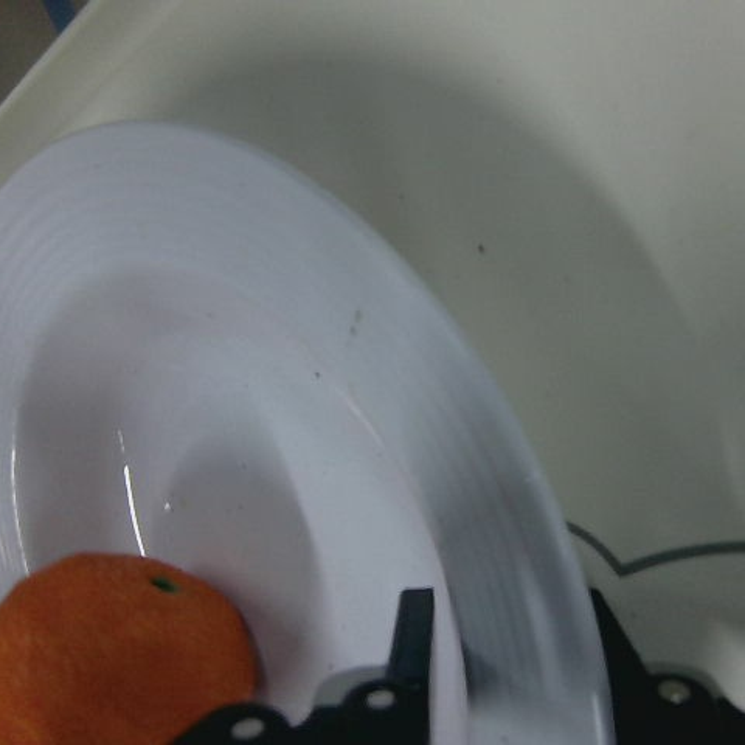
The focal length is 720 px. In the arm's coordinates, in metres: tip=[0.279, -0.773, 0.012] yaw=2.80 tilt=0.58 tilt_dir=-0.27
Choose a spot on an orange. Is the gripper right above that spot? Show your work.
Orange: pixel (107, 651)
Where the gripper would land: (503, 632)
Offset right in the image ~ -0.073 m
Offset up in the image ~ -0.003 m
Image right, in the arm's axes = (cos(yaw), sin(yaw)) = (cos(2.80), sin(2.80)) = (-0.942, 0.335)
Image up, in the arm's axes = (-sin(yaw), cos(yaw)) = (-0.335, -0.942)
Move = offset right * image right + offset up * image up = -0.073 * (-0.942, 0.335) + (-0.003) * (-0.335, -0.942) = (0.070, -0.022) m
New position = tip + move = (0.279, -0.773) + (0.070, -0.022) = (0.349, -0.795) m
Distance to move = sqrt(0.070**2 + (-0.022)**2) = 0.073 m
Lined up (within 0.02 m)? 0.073 >= 0.02, so no
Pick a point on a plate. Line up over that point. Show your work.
Plate: pixel (207, 379)
Where the gripper would land: (503, 632)
Offset right in the image ~ -0.085 m
Offset up in the image ~ 0.053 m
Image right, in the arm's axes = (cos(yaw), sin(yaw)) = (cos(2.80), sin(2.80)) = (-0.942, 0.335)
Image up, in the arm's axes = (-sin(yaw), cos(yaw)) = (-0.335, -0.942)
Move = offset right * image right + offset up * image up = -0.085 * (-0.942, 0.335) + 0.053 * (-0.335, -0.942) = (0.062, -0.078) m
New position = tip + move = (0.279, -0.773) + (0.062, -0.078) = (0.341, -0.851) m
Distance to move = sqrt(0.062**2 + (-0.078)**2) = 0.100 m
Lined up before the move (within 0.02 m)? 0.100 >= 0.02, so no
